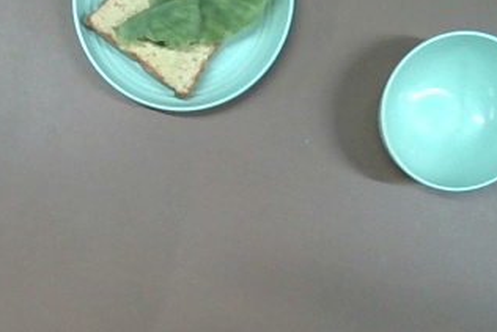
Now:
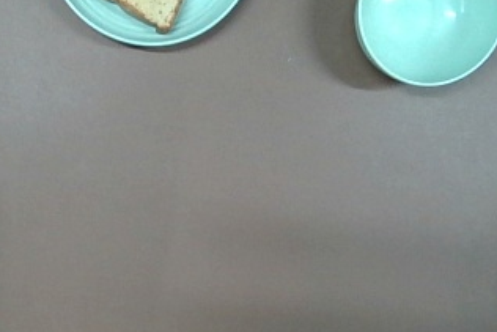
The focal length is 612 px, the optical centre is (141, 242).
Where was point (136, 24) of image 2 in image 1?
[154, 85]
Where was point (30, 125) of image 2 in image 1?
[34, 171]
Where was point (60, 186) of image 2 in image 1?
[56, 237]
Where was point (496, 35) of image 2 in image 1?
out of view
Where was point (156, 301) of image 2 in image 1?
out of view
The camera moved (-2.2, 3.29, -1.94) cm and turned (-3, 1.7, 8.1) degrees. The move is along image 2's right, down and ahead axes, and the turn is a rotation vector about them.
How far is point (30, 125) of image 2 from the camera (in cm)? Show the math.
Same point in image 1: (34, 171)
Lens distortion: small
Corrected for the turn = (34, 171) rotated by (3, -1.7, -8.1) degrees = (3, 155)
Parallax in y = 155 − 125 = 30 px
Pixels from centre = 155 − 242 = -87 px
Depth = (focal length × move down − pixels from centre × move ahead) / parallax = (612 × 3.29 − (-87) × (-1.94)) / 30 = (2013.48 − 168.78) / 30 = 1844.7 / 30 = 61.5 cm
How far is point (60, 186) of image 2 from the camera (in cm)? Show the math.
Same point in image 1: (56, 237)
Lens distortion: small
Corrected for the turn = (56, 237) rotated by (3, -1.7, -8.1) degrees = (35, 218)
Parallax in y = 218 − 186 = 32 px
Pixels from centre = 218 − 242 = -24 px
Depth = (focal length × move down − pixels from centre × move ahead) / parallax = (612 × 3.29 − (-24) × (-1.94)) / 32 = (2013.48 − 46.56) / 32 = 1966.92 / 32 = 61.5 cm
